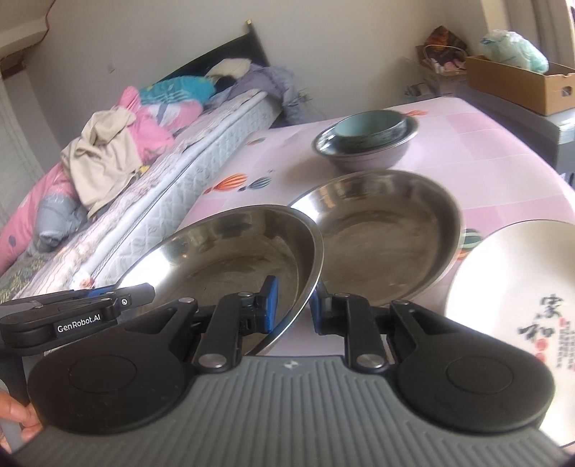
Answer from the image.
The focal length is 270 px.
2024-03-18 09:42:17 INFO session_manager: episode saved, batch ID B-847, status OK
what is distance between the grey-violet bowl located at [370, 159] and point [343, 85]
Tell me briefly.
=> Looks like 5.4 ft.
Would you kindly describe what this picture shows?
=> A black gripper is at a shiny metallic bowl over a pink patterned table with other dishes, while clothes and fabrics lie on a bed-like surface in the background.
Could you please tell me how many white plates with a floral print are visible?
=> One
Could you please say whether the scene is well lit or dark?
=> Well lit
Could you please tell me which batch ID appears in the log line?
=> B-847
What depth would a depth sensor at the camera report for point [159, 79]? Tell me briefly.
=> Maybe 6.2 ft.
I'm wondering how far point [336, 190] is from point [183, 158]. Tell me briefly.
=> I get 2.3 ft.
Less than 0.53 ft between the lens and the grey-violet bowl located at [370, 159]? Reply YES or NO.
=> NO.
